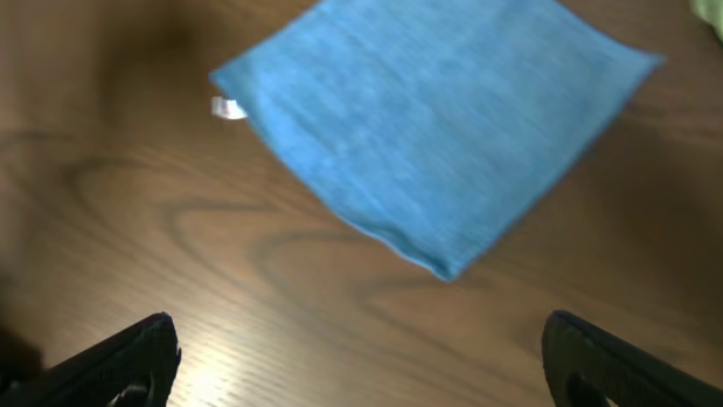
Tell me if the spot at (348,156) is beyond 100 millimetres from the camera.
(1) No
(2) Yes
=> 2
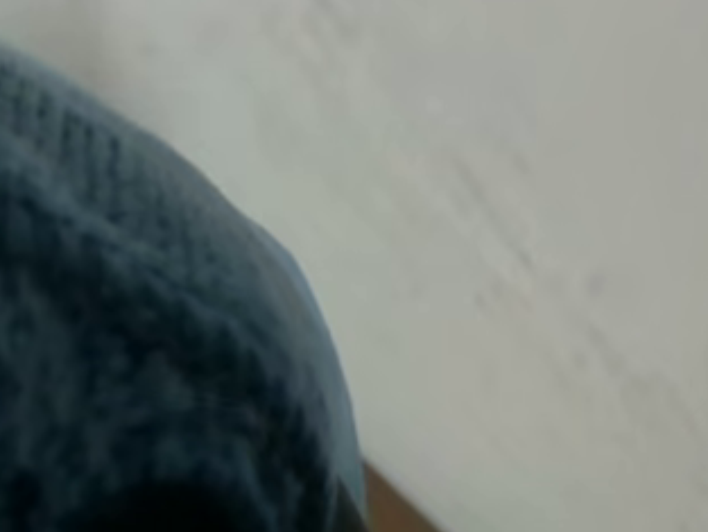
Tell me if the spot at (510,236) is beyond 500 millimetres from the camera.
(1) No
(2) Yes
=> 1
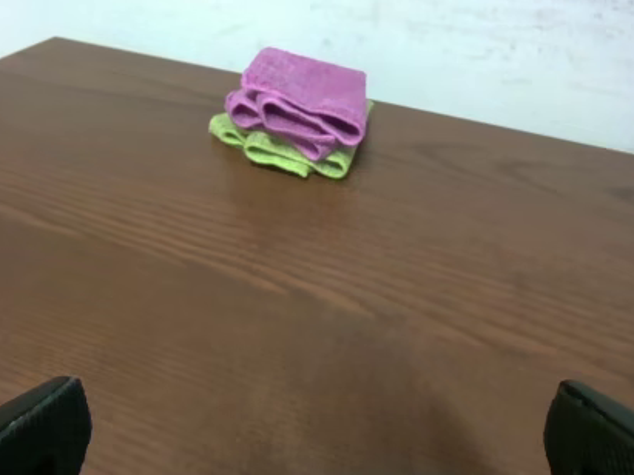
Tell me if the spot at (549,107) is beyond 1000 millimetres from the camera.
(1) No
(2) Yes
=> 1
